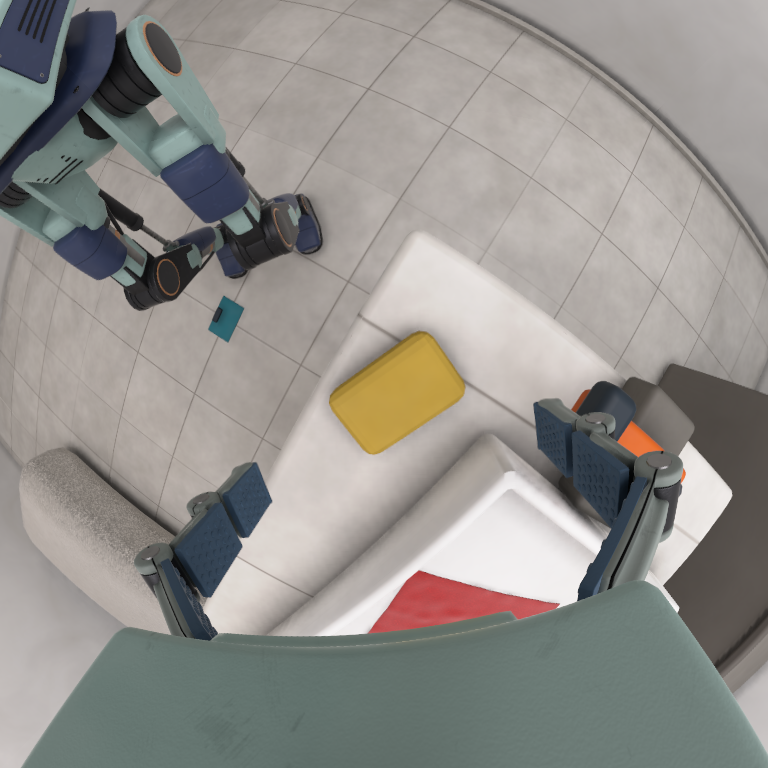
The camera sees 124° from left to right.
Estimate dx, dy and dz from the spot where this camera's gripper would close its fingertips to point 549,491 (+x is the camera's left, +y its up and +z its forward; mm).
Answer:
(-129, -52, 91)

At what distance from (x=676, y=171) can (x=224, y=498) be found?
1.630 m

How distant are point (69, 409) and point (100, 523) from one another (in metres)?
0.585

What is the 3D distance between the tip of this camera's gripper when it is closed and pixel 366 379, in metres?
0.111

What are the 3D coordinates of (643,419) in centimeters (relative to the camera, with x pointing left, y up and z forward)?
(-21.7, -3.0, 24.2)

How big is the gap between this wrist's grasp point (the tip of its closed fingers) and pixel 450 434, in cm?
14.7

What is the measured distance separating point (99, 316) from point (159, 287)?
0.878 meters

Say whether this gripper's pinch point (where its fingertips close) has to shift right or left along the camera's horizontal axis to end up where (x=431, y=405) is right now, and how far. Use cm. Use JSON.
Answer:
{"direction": "right", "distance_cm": 3.1}

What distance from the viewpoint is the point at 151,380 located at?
1.138 metres

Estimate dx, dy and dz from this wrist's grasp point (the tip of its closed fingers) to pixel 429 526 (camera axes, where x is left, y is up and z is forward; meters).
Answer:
(-0.030, -0.077, 0.097)

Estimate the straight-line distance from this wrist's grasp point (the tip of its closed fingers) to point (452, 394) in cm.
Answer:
11.4

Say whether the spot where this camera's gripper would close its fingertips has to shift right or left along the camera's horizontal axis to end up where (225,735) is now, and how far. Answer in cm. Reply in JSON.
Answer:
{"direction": "left", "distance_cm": 2.5}

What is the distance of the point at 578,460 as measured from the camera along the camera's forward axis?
0.114 meters

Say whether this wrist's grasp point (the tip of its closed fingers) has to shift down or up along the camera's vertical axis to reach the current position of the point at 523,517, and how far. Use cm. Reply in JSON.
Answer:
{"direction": "down", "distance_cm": 9.3}

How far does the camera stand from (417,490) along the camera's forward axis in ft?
1.042

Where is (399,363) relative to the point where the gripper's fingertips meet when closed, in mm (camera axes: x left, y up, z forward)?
(-6, 51, 97)

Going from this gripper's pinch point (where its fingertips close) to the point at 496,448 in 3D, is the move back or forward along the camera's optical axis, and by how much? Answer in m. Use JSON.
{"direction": "forward", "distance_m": 0.099}

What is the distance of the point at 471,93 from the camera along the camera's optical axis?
86.2 centimetres

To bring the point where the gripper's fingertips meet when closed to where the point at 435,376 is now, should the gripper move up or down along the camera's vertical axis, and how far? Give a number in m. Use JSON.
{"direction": "up", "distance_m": 0.041}

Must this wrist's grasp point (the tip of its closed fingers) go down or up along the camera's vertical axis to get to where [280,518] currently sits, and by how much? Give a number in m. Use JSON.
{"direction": "down", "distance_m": 0.101}
